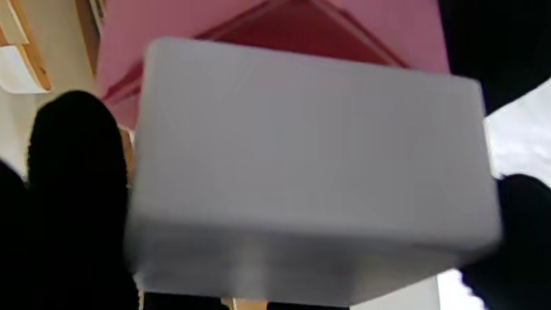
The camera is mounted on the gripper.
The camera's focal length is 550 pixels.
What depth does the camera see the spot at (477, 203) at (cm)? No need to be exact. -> about 8 centimeters
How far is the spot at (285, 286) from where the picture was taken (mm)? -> about 99 millimeters
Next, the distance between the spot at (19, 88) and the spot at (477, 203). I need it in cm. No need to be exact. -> about 44 centimeters
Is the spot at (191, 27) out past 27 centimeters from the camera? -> no
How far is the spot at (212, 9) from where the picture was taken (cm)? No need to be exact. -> about 11 centimeters
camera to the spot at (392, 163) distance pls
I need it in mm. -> about 80 millimeters
